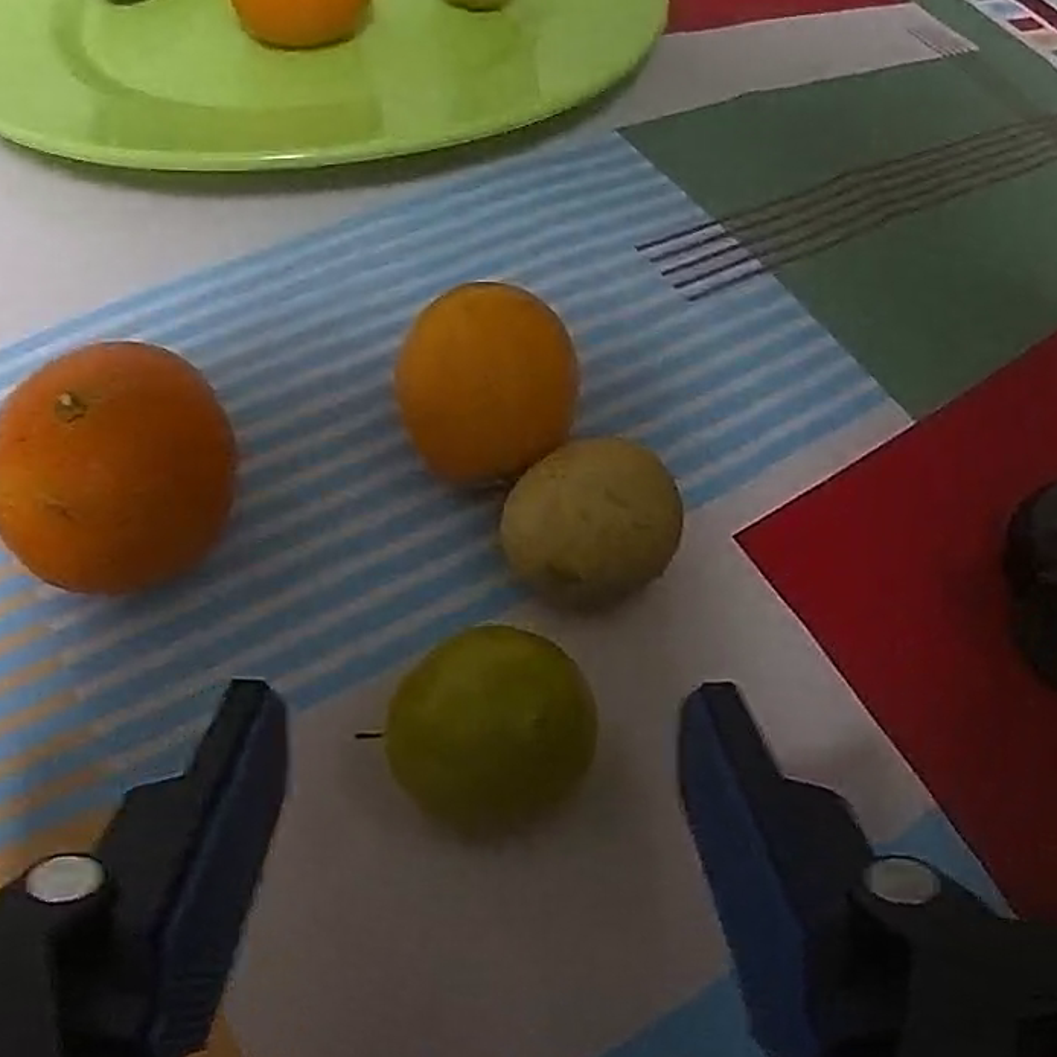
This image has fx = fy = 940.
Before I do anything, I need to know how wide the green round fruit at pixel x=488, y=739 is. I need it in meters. 0.028
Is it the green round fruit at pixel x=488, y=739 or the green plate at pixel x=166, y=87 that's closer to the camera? green round fruit
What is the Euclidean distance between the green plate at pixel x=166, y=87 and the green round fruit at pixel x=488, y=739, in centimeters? 18.8
